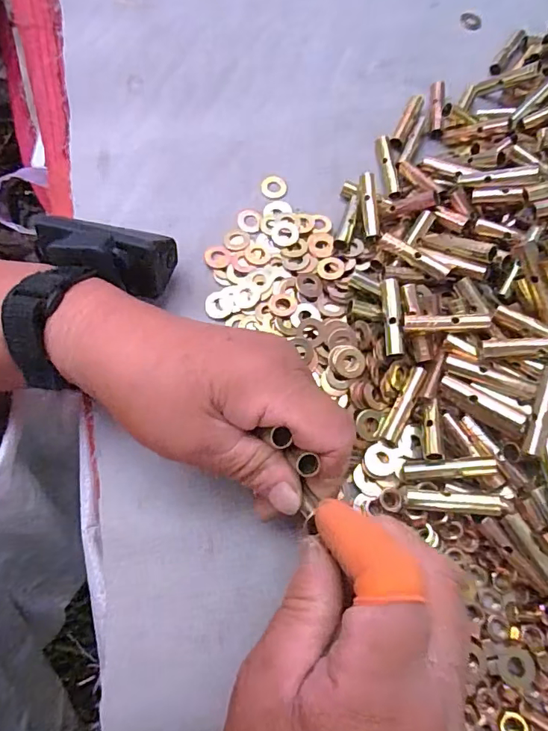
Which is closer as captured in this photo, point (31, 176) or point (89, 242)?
point (89, 242)

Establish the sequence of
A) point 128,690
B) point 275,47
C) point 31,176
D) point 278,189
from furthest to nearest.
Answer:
1. point 31,176
2. point 275,47
3. point 278,189
4. point 128,690

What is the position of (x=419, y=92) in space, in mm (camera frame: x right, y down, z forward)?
(103, -194, 343)

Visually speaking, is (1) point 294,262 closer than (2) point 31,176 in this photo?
Yes

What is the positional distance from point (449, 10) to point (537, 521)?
0.378m

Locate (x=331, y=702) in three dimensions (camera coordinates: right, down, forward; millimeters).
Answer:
(17, 100, 143)

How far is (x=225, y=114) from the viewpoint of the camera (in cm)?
32.4

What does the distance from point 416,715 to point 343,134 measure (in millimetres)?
326

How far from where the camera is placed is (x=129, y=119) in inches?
12.43

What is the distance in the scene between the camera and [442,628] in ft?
0.521

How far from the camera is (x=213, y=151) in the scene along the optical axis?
0.313 m

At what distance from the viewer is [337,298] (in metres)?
0.277

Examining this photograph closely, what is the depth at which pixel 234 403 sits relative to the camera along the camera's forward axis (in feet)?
0.619

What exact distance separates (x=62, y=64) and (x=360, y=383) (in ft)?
0.967

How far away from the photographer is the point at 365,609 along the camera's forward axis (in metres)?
0.148

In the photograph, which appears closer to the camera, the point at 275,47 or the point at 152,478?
the point at 152,478

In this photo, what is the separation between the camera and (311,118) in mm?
332

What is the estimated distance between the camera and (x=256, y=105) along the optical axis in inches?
13.02

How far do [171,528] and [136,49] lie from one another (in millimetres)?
317

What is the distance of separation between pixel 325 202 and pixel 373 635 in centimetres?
24.9

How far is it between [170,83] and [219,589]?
31.7 centimetres

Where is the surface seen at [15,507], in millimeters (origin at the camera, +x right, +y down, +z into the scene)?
(-162, 89, 301)

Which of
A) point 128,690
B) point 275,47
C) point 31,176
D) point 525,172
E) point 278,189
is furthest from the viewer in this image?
point 31,176
